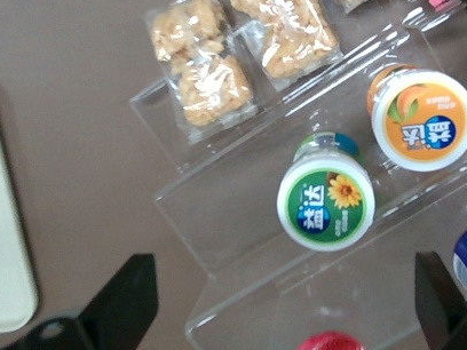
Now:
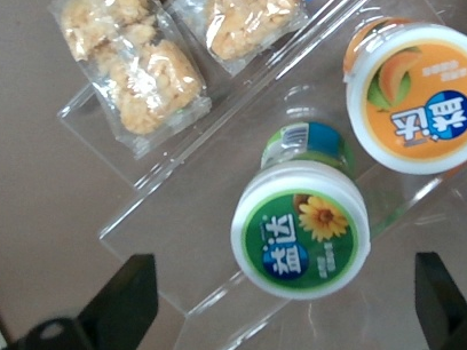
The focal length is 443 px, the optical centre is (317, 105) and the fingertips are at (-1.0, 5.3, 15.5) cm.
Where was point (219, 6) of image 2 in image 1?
[276, 36]
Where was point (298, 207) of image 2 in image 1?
[329, 181]
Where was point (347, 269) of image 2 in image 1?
[355, 232]
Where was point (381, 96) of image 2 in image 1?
[397, 113]
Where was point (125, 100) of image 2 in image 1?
[191, 96]
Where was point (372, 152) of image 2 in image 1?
[385, 150]
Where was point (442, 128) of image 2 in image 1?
[434, 140]
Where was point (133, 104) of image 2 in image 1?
[197, 101]
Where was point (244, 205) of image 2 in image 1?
[291, 175]
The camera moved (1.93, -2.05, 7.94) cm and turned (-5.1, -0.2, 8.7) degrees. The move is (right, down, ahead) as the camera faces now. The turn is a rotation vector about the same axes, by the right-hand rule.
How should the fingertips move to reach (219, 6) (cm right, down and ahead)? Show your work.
Match in image 1: (276, 36)
Lens distortion: small
Without the rotation = (276, 36) rotated by (5.1, 0.2, -8.7) degrees = (264, 2)
Disparity in x = 264 - 219 = 45 px
Pixels from centre = 264 - 317 = -53 px
Depth = (focal length * move right - pixels from centre * move ahead) / disparity = (443 * 1.93 - (-53) * 7.94) / 45 = (854.99 - (-420.82)) / 45 = 1275.81 / 45 = 28.4 cm
Right of the camera = (x - centre x) * depth / focal length = (219 - 317) * 28.4 / 443 = -6.3 cm
Down from the camera = (y - centre y) * depth / focal length = (6 - 105) * 28.4 / 443 = -6.3 cm
From the fingertips = (right, down, depth) - fingertips = (-6.3, -6.3, 28.4) - (-1.0, 5.3, 15.5) = (-5.3, -11.6, 12.9) cm
Would closing now pinch that exact spot? no
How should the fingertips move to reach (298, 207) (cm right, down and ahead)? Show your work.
Match in image 1: (329, 181)
Lens distortion: small
Without the rotation = (329, 181) rotated by (5.1, 0.2, -8.7) degrees = (339, 138)
Disparity in y = 138 - 207 = -69 px
Pixels from centre = 138 - 105 = 33 px
Depth = (focal length * move down - pixels from centre * move ahead) / disparity = (443 * (-2.05) - 33 * 7.94) / (-69) = (-908.15 - 262.02) / (-69) = -1170.17 / (-69) = 17.0 cm
Right of the camera = (x - centre x) * depth / focal length = (298 - 317) * 17.0 / 443 = -0.7 cm
Down from the camera = (y - centre y) * depth / focal length = (207 - 105) * 17.0 / 443 = 3.9 cm
From the fingertips = (right, down, depth) - fingertips = (-0.7, 3.9, 17.0) - (-1.0, 5.3, 15.5) = (0.3, -1.4, 1.5) cm
Would closing now pinch that exact spot? no
